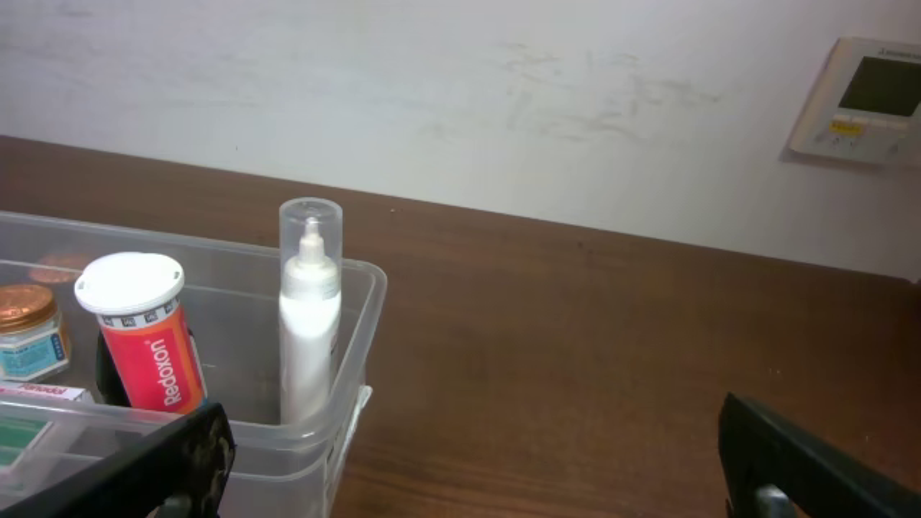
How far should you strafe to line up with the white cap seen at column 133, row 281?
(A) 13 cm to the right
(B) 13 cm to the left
(B)
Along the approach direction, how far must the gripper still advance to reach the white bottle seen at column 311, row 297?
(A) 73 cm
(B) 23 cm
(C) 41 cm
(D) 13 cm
(D)
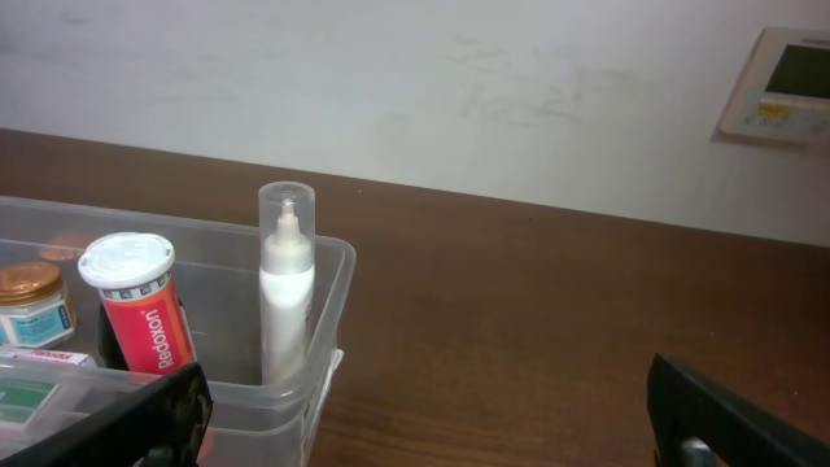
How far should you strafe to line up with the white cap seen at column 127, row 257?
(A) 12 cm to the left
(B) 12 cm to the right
(A)
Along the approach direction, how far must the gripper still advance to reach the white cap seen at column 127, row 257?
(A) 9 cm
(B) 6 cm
(A)
